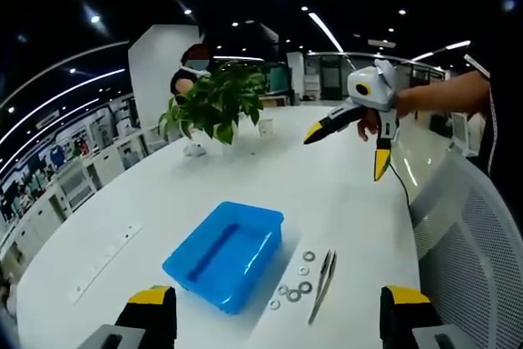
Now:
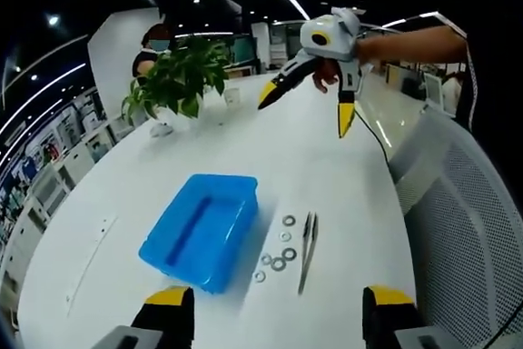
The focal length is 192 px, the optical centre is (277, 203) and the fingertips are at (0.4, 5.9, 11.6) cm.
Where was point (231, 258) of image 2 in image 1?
[250, 284]
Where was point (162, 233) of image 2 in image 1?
[188, 251]
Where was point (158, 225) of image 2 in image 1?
[185, 244]
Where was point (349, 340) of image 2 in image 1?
out of view
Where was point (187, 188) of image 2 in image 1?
[217, 213]
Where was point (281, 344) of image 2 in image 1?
out of view
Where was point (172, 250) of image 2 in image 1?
[194, 268]
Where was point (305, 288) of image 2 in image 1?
[316, 319]
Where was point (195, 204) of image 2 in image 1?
[222, 228]
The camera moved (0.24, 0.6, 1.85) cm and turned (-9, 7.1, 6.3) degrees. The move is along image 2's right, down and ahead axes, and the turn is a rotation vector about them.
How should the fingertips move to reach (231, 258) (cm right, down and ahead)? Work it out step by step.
Same point in image 1: (250, 284)
Lens distortion: small
Corrected for the turn = (250, 284) rotated by (9, -7.1, -6.3) degrees = (235, 255)
Parallax in x = 235 − 231 = 4 px, too small to triangulate
Depth by eye ≈ 22.4 cm
Right of the camera ≈ -5.6 cm
Down from the camera ≈ 6.8 cm
Offset = (right, down, depth) − fingertips = (-5.6, 6.8, 22.4) − (0.4, 5.9, 11.6) = (-6.0, 0.9, 10.8) cm
Is that point where the fingertips would close? no
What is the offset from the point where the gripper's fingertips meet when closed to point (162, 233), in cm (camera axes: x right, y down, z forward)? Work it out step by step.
Same point in image 1: (188, 251)
Lens distortion: too large to triangulate
Depth by eye ≈ 23.8 cm
Right of the camera ≈ -16.3 cm
Down from the camera ≈ 4.3 cm
Offset = (right, down, depth) − fingertips = (-16.3, 4.3, 23.8) − (0.4, 5.9, 11.6) = (-16.7, -1.6, 12.2) cm
Is that point where the fingertips would close? no
